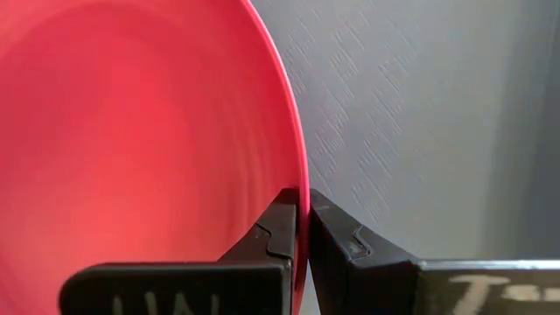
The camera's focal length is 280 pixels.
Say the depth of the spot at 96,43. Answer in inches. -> 5.0 in.
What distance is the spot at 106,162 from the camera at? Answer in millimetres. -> 131 mm.
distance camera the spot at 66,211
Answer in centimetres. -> 13.2 cm.
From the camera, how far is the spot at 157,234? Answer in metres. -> 0.128 m.
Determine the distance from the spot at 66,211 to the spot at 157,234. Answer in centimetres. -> 4.6 cm.
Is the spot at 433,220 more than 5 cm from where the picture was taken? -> Yes.
